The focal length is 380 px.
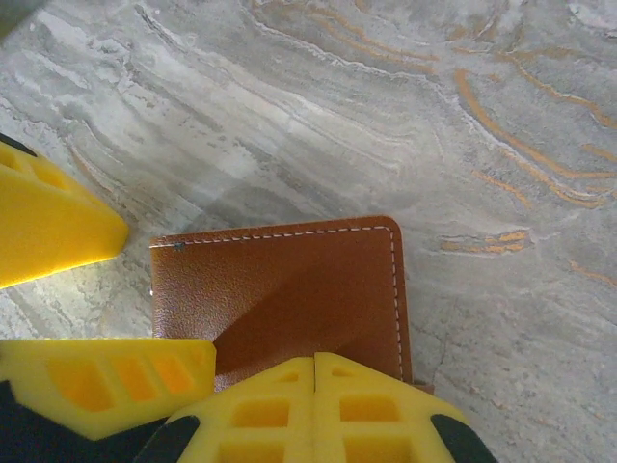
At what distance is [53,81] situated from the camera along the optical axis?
13.9 centimetres

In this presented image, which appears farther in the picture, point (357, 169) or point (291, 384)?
point (357, 169)

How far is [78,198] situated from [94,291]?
1.53 inches

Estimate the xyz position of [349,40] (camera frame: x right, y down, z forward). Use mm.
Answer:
(12, -59, 115)

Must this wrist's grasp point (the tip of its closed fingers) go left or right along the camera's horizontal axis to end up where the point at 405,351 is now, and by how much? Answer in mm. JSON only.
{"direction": "right", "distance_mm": 23}

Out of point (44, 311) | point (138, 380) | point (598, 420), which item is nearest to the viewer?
point (138, 380)

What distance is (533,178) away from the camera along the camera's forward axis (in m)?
0.104

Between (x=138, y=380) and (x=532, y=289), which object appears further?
(x=532, y=289)

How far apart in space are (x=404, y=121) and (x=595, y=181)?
0.054 m

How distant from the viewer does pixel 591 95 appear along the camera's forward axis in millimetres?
100

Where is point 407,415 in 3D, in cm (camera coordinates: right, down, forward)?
(1.7, 3.1, 6.4)

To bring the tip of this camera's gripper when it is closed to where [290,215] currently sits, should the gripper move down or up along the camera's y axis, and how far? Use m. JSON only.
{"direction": "up", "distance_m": 0.041}

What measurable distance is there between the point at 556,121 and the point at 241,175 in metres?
0.093

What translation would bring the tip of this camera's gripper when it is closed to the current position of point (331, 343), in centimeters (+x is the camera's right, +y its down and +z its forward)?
(0.5, -0.6, 0.6)

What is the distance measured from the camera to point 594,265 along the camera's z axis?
10.0cm

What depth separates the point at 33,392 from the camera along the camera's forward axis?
0.176 feet

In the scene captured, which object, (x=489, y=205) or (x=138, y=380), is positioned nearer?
(x=138, y=380)

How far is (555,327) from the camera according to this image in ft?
0.336

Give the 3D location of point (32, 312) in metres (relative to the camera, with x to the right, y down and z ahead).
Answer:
(-0.106, 0.030, 0.142)

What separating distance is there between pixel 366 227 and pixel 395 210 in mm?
18

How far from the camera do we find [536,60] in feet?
0.339

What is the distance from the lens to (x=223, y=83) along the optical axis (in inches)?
4.88

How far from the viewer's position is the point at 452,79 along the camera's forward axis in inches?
4.26

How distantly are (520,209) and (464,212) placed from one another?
1.5cm

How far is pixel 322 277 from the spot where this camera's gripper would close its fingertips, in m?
0.024

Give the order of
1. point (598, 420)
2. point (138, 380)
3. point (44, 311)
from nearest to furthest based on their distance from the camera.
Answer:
point (138, 380)
point (598, 420)
point (44, 311)

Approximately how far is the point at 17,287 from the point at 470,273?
0.534 feet
